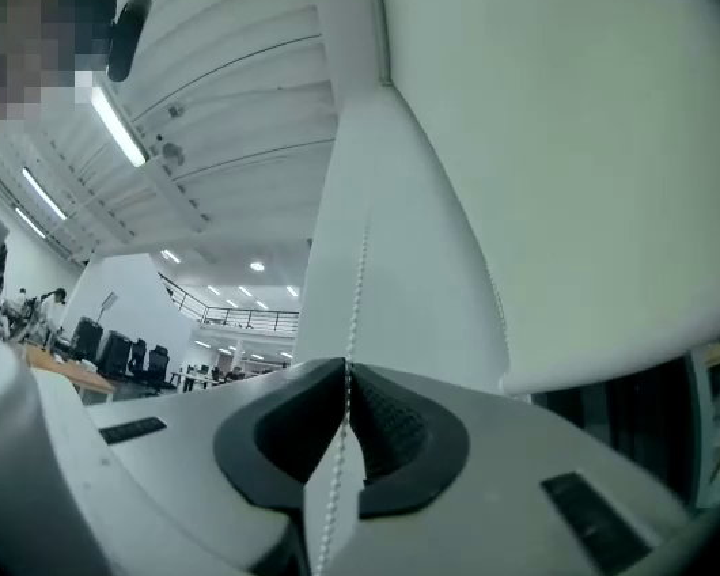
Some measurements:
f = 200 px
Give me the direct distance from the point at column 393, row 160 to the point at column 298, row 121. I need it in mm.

1149

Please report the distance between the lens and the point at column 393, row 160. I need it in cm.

35.2

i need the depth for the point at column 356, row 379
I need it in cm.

9.7

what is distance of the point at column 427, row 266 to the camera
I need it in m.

0.243

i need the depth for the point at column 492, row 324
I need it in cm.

19.9

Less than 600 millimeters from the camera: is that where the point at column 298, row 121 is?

no

